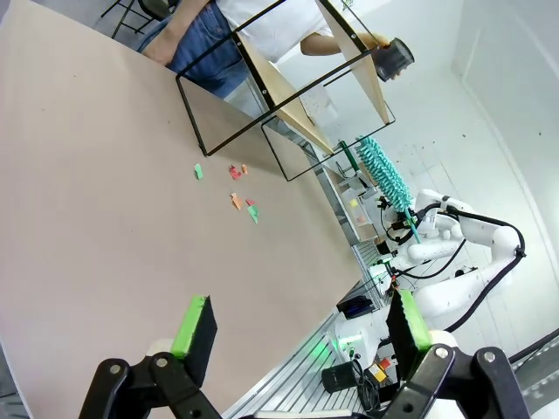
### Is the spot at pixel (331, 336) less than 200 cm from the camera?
Yes.

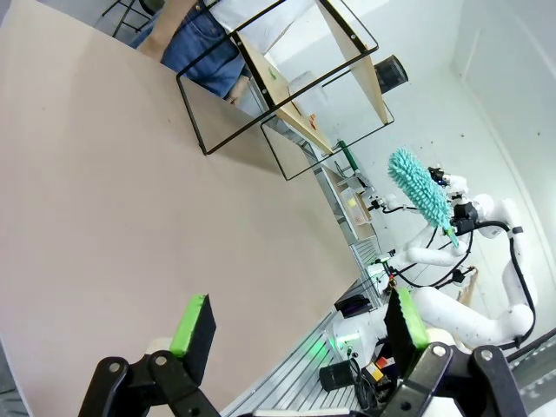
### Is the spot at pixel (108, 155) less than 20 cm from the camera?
No.

